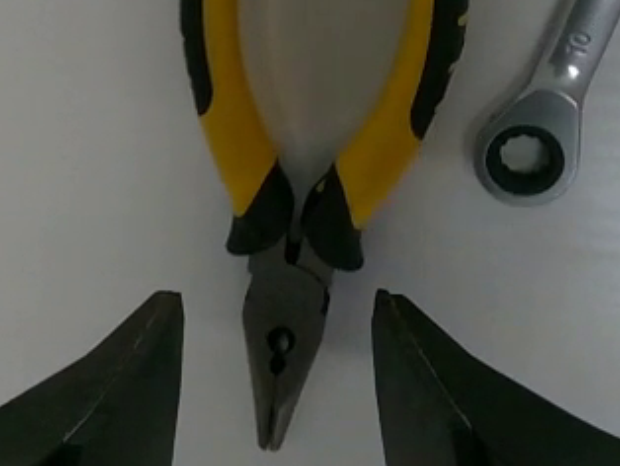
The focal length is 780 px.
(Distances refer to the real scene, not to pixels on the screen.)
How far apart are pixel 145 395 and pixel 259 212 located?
79mm

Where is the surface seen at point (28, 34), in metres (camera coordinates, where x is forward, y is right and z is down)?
(0.189, -0.070, -0.049)

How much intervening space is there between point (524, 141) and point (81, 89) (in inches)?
4.24

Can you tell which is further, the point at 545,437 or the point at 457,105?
the point at 457,105

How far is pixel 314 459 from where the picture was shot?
0.230 m

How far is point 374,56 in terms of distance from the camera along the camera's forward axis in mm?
170

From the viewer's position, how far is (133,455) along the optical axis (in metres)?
0.099

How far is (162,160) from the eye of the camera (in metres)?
0.196

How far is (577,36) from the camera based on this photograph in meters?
0.153

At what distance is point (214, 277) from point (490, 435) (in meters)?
0.137

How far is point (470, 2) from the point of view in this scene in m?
0.159

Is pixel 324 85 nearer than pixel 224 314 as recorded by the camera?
Yes

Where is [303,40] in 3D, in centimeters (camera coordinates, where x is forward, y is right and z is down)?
(17.2, -0.2, -4.3)

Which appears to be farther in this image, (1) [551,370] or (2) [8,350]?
(2) [8,350]

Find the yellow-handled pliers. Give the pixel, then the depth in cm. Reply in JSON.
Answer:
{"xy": [382, 156], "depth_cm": 16.9}

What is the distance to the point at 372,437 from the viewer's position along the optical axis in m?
0.220

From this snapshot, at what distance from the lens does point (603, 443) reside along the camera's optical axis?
0.077m
